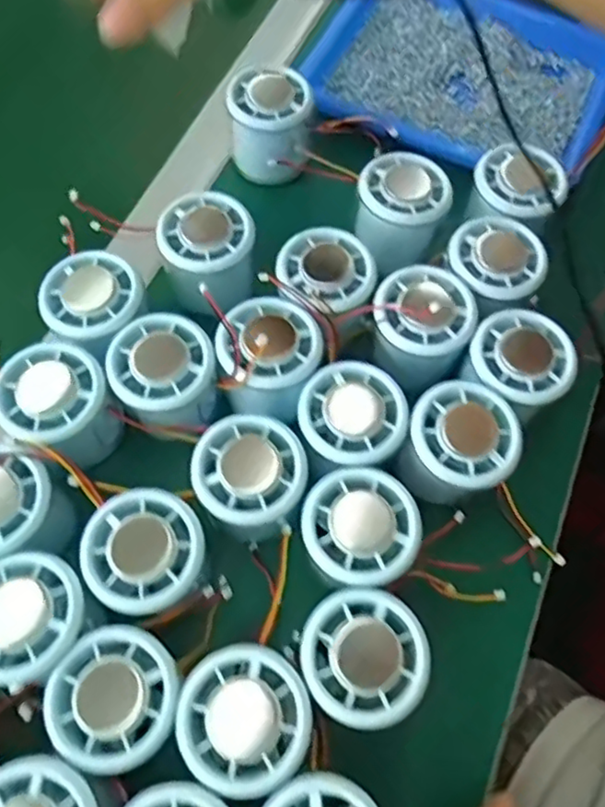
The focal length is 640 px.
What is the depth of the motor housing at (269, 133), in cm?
44.1
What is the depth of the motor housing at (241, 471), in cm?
34.4
